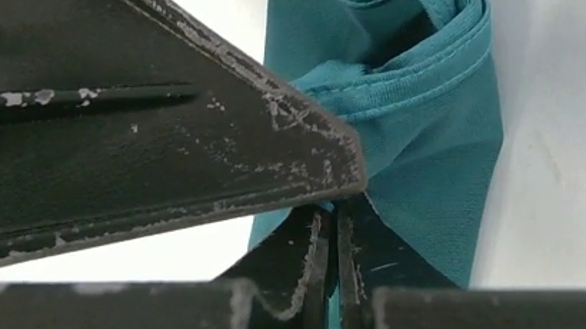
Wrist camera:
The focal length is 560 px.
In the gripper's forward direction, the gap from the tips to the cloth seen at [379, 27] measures 4 cm.
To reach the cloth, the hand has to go right.
